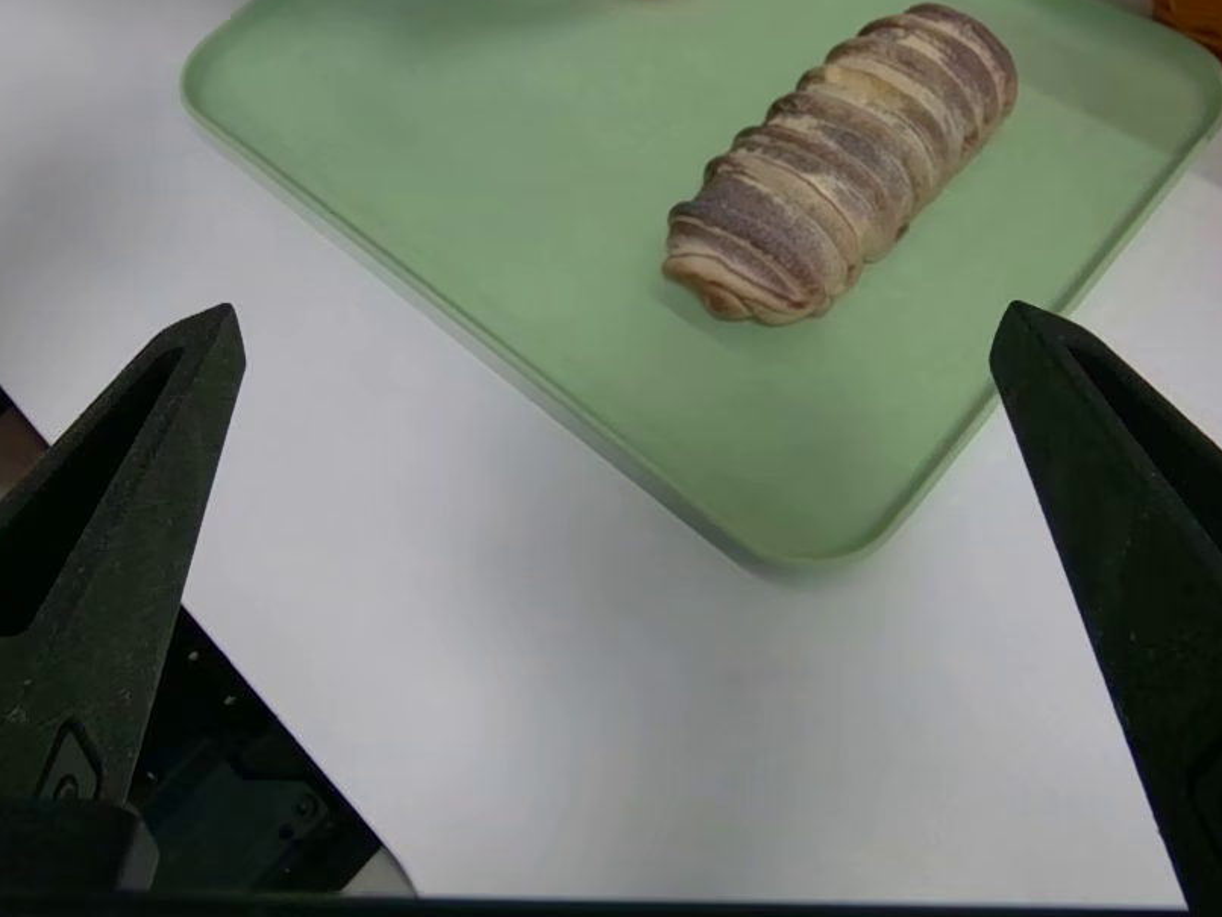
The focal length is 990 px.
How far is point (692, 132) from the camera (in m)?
0.407
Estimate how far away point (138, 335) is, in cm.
41.6
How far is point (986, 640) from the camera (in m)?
0.304
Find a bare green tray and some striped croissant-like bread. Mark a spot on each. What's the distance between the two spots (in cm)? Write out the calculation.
Bare green tray: pixel (484, 103), depth ~ 43.5 cm
Striped croissant-like bread: pixel (828, 176), depth ~ 33.7 cm
Offset in the image plane ~ 13.3 cm
Depth offset = 43.5 - 33.7 = 9.8 cm
Total distance = sqrt(offset in the image plane**2 + depth offset**2) = sqrt(13.3**2 + 9.8**2) = 16.5 cm
